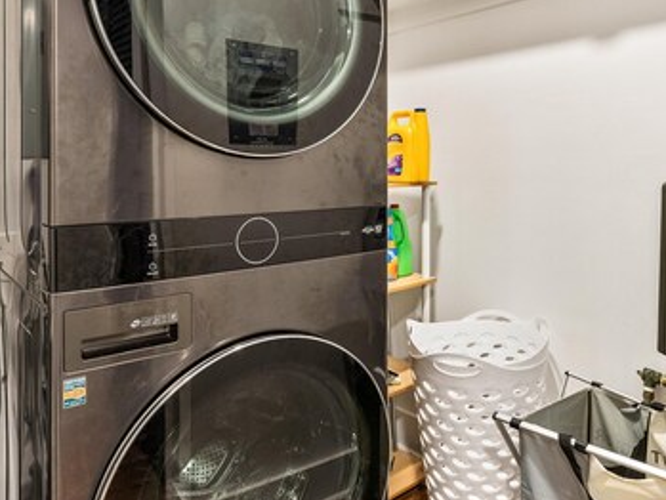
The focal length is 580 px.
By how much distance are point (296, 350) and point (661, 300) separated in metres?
1.11

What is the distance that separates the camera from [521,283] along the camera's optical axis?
2.13 m

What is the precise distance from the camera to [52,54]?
0.97 meters

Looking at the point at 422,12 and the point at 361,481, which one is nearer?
the point at 361,481

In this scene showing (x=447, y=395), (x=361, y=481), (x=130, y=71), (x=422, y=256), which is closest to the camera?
(x=130, y=71)

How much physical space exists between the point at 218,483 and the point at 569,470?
2.67ft

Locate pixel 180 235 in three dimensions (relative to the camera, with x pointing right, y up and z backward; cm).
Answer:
(-28, 3, -111)

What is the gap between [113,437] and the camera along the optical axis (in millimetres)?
1080

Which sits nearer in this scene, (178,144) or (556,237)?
(178,144)

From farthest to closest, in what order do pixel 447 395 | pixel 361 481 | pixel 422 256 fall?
1. pixel 422 256
2. pixel 447 395
3. pixel 361 481

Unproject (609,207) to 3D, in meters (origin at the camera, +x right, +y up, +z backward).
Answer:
(0.93, 0.14, -1.85)

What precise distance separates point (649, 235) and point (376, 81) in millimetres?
1054

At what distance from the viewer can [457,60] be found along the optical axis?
90.5 inches

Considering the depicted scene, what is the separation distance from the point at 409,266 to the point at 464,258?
24 cm

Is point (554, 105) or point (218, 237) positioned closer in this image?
point (218, 237)

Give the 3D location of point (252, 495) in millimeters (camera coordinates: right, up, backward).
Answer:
(-160, -507, -1280)

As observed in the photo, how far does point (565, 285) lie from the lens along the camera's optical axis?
1.99 meters

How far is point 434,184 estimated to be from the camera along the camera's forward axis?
2.15 metres

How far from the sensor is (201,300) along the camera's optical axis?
1.14m

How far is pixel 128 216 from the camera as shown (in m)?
1.06

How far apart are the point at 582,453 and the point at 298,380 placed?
0.68 m

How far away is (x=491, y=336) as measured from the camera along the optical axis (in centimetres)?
201

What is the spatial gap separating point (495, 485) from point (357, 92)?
4.24 feet
